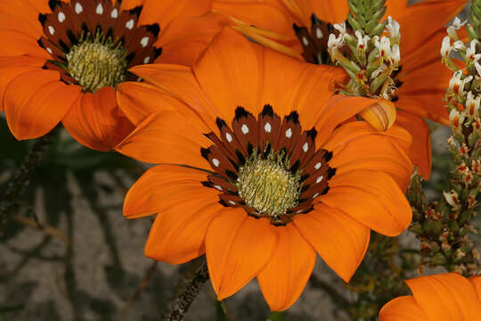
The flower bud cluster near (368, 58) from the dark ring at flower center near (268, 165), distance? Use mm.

The direct distance between the flower bud cluster near (368, 58) and the dark ring at flower center near (268, 165) works out to 46 mm.

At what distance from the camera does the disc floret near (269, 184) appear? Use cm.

From the lens, the disc floret near (269, 184) is about 26.5 cm away.

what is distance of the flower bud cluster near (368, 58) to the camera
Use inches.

Relative to the camera, the flower bud cluster near (368, 58) sits at a depth of 9.4 in.

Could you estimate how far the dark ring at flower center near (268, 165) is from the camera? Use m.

Along the camera's viewing axis, the dark ring at flower center near (268, 165) is 0.268 m out.

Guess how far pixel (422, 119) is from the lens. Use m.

Along the camera's viewing axis, pixel (422, 119) is 0.262 m out.

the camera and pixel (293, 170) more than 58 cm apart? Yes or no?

no

